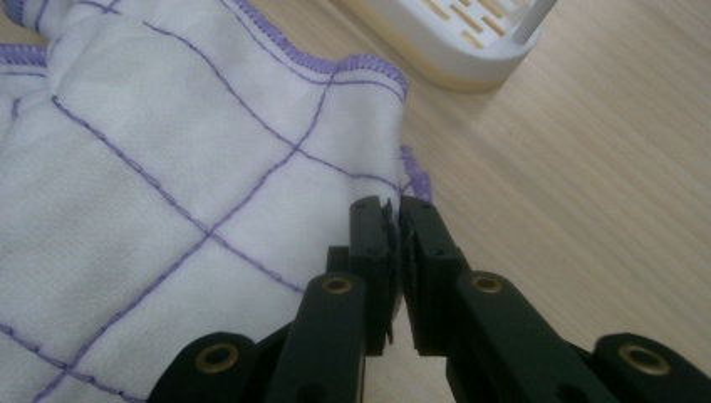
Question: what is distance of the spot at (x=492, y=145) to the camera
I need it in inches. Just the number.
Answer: 7.0

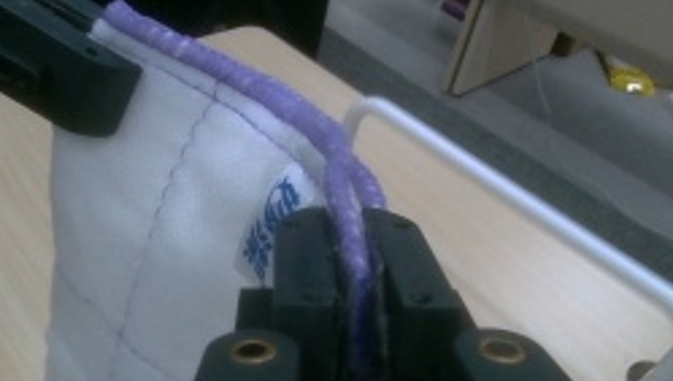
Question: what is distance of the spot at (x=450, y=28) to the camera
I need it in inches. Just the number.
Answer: 88.2

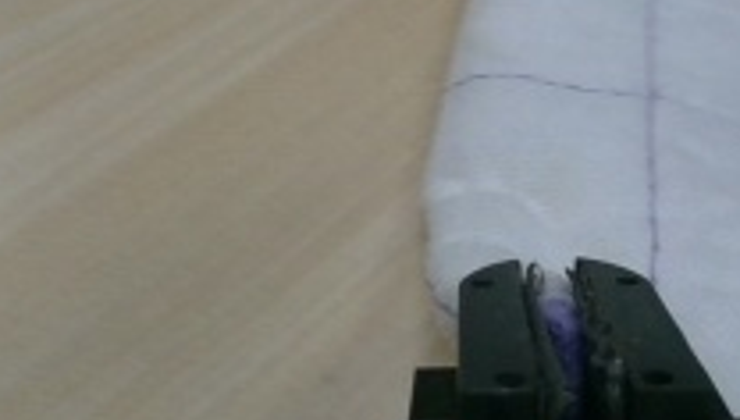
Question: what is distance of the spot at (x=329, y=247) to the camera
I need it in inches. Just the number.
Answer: 5.7

